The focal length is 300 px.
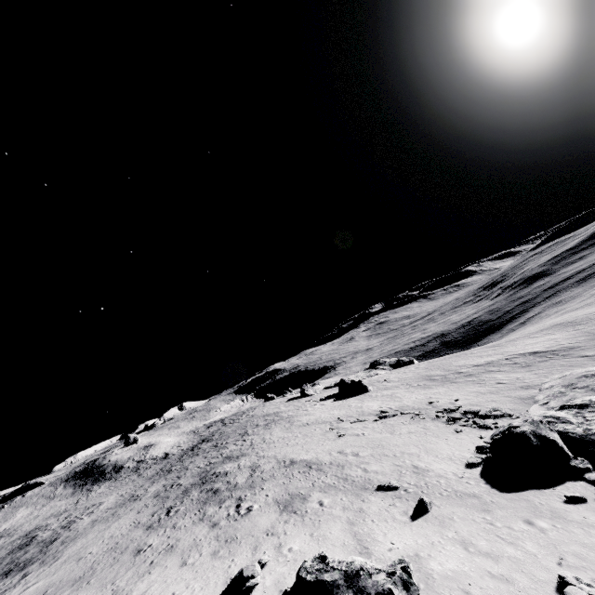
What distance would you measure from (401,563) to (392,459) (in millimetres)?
11314

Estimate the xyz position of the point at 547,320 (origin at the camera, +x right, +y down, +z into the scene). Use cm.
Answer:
(6477, 591, 7719)

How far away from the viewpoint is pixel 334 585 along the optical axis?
25.0ft

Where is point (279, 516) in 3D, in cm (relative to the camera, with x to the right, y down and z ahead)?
(-89, 1070, 1454)

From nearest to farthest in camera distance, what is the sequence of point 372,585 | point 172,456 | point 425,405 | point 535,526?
1. point 372,585
2. point 535,526
3. point 425,405
4. point 172,456

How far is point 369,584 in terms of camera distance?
25.0 ft

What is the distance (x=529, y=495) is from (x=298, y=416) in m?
29.4

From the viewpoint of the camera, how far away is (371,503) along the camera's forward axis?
44.7ft

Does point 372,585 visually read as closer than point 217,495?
Yes

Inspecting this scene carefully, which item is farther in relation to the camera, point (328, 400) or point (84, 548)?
point (328, 400)

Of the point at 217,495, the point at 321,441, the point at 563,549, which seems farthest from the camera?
the point at 321,441

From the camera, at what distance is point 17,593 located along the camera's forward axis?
58.4ft

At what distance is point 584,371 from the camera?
25859 millimetres

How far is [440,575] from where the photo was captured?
332 inches

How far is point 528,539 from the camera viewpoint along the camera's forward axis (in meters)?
9.74

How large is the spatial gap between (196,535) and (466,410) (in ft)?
75.9

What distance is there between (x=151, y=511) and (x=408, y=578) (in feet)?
75.3

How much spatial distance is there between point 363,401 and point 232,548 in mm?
30112

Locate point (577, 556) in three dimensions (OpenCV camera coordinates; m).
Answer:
(8.31, 7.68, 8.82)

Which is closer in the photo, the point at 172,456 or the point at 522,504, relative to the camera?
the point at 522,504

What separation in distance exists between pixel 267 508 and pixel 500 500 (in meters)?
11.1

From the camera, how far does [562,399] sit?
75.3 feet

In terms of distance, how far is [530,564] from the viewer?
866 cm
